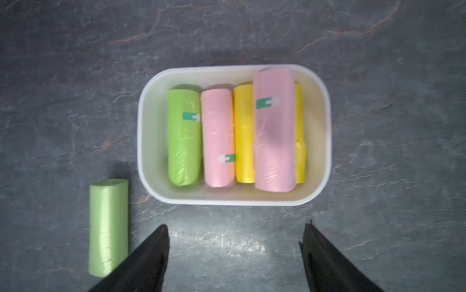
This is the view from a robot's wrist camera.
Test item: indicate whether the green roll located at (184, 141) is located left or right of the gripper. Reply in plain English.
In this image, the green roll located at (184, 141) sits on the gripper's left.
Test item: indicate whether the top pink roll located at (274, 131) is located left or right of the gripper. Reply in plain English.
In this image, the top pink roll located at (274, 131) sits on the gripper's right.
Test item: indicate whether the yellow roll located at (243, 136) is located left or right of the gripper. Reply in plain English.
In this image, the yellow roll located at (243, 136) sits on the gripper's right.
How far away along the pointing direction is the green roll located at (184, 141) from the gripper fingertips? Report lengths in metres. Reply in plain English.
The axial distance from the jaws to the green roll located at (184, 141) is 0.143 m.
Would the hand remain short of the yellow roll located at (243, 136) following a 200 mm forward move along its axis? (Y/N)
N.
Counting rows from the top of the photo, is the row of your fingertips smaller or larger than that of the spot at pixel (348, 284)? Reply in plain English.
The row number is smaller for the fingertips.
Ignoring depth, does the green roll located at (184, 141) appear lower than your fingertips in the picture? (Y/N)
N.
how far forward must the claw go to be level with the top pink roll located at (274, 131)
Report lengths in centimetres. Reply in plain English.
To be level with the top pink roll located at (274, 131), the gripper must still advance 10.6 cm.
